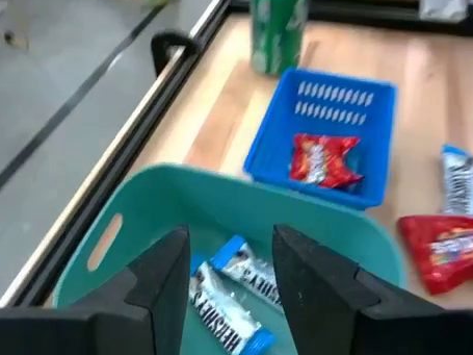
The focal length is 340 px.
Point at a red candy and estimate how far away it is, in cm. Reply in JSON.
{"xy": [455, 244], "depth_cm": 26.9}
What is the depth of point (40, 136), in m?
1.676
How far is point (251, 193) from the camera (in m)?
0.256
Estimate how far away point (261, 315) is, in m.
0.266
